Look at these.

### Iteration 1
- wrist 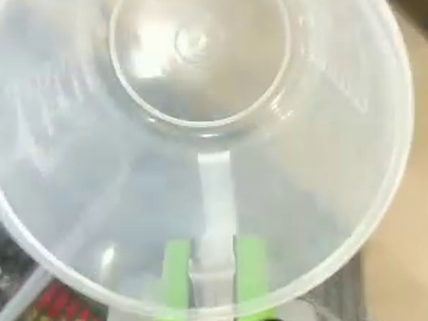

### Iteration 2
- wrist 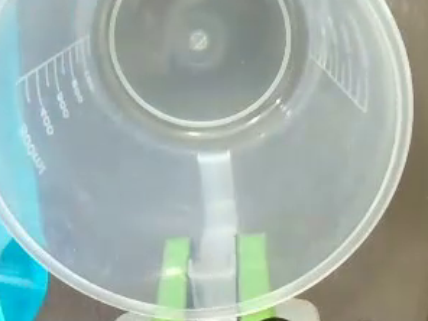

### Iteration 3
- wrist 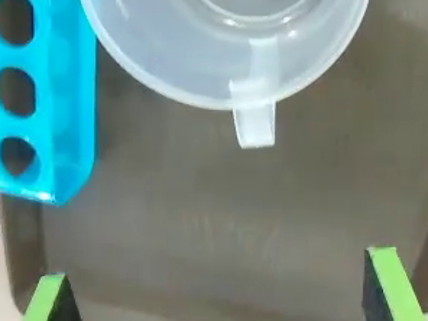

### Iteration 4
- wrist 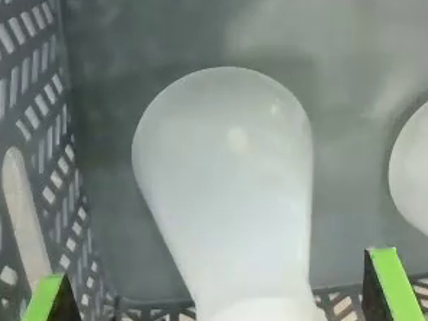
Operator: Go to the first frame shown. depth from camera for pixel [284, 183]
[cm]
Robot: 15.7 centimeters
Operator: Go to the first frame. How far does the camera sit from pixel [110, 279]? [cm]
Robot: 12.3 centimeters
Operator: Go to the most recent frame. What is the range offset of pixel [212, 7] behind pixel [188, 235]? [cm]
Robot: 5.1 centimeters
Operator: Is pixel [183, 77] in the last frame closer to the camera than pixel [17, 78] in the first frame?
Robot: no
